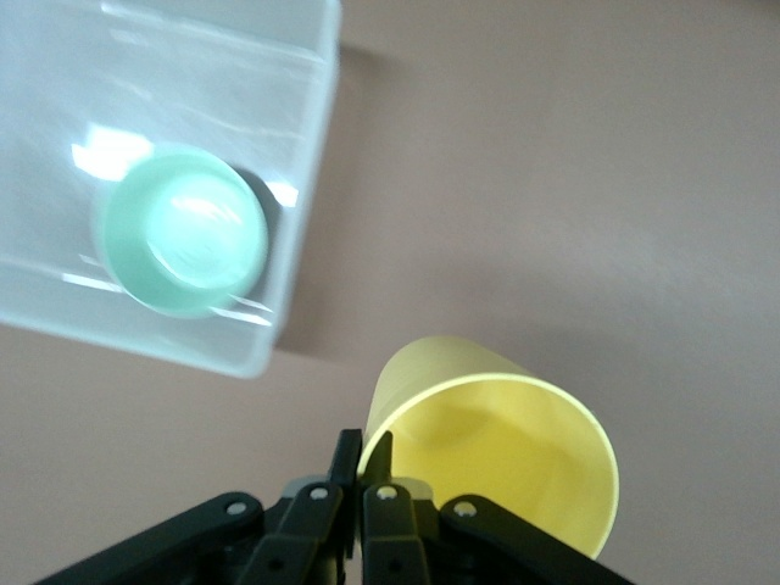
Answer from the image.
Would a finger opening of 300 millimetres be too small for the bowl located at (x=183, y=248)? no
left or right: which way does the cup go to reach the bowl located at (x=183, y=248)? left
Relative to the cup, is the bowl located at (x=183, y=248) up or down in the image? up
Suppose the cup doesn't move. Would the bowl located at (x=183, y=248) have to travel farther from the camera or closer to the camera to reach it? closer
